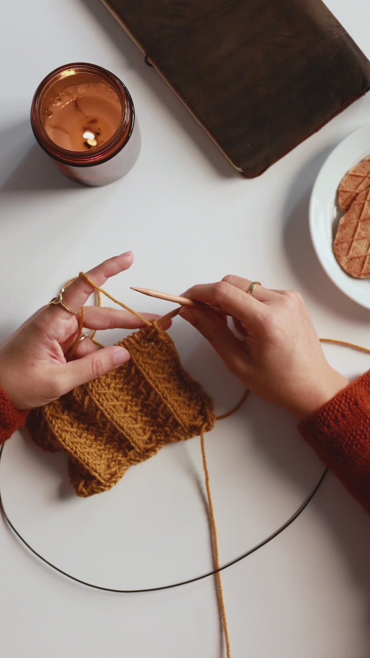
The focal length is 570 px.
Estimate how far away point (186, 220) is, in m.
0.457
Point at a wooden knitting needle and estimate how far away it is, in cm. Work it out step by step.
Position in the image: (181, 300)
Opposite edges: (131, 288), (228, 314)
Apparent size = √((228 − 131)² + (314 − 288)²) = 100 px
Real size ≈ 7.2 cm
Distance = focal length × real size / apparent size = 570 × 7.2 / 100 = 41.0 cm
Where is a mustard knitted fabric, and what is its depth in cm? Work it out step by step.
Position in the image: (124, 413)
Opposite edges: (49, 450), (187, 374)
Apparent size = √((187 − 49)² + (450 − 374)²) = 158 px
Real size ≈ 11.9 cm
Distance = focal length × real size / apparent size = 570 × 11.9 / 158 = 42.9 cm
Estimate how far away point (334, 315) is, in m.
0.449
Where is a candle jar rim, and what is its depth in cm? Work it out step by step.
Position in the image: (105, 147)
Opposite edges: (54, 70), (110, 158)
Apparent size = √((110 − 54)² + (158 − 70)²) = 104 px
Real size ≈ 7.4 cm
Distance = focal length × real size / apparent size = 570 × 7.4 / 104 = 40.6 cm
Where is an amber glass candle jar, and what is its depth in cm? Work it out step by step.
Position in the image: (86, 123)
Opposite edges: (57, 68), (116, 179)
Apparent size = √((116 − 57)² + (179 − 68)²) = 126 px
Real size ≈ 9.3 cm
Distance = focal length × real size / apparent size = 570 × 9.3 / 126 = 42.1 cm
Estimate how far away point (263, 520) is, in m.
0.430
